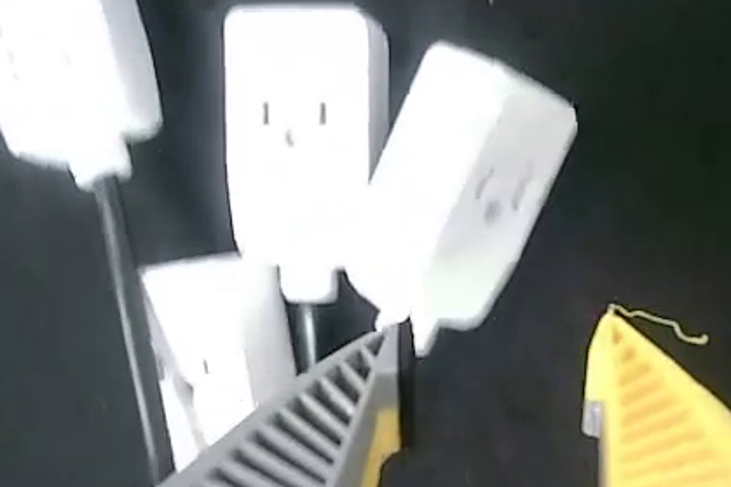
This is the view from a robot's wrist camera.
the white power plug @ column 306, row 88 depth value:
15.4 centimetres.
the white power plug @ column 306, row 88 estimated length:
5.9 centimetres.
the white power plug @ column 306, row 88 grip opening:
3.0 centimetres.
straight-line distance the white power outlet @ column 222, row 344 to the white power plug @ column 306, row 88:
5.3 centimetres.
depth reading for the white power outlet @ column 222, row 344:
15.6 centimetres.
